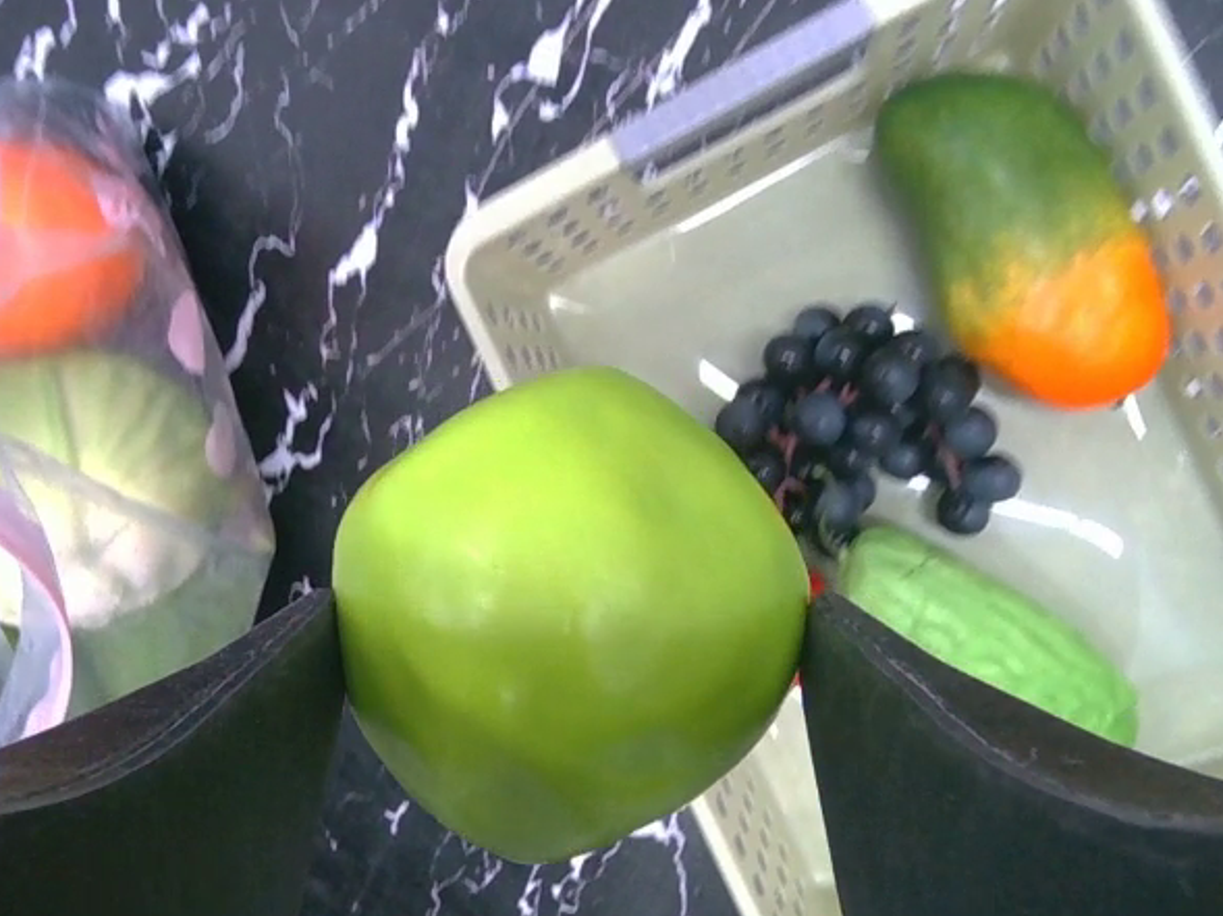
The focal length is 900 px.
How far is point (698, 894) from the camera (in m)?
0.38
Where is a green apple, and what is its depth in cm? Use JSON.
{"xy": [572, 609], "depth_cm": 11.9}
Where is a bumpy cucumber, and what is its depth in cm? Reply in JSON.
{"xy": [991, 638], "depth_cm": 29.1}
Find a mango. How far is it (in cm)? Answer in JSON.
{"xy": [1033, 233], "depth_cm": 27.0}
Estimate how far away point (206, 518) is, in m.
0.30
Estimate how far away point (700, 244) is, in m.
0.34
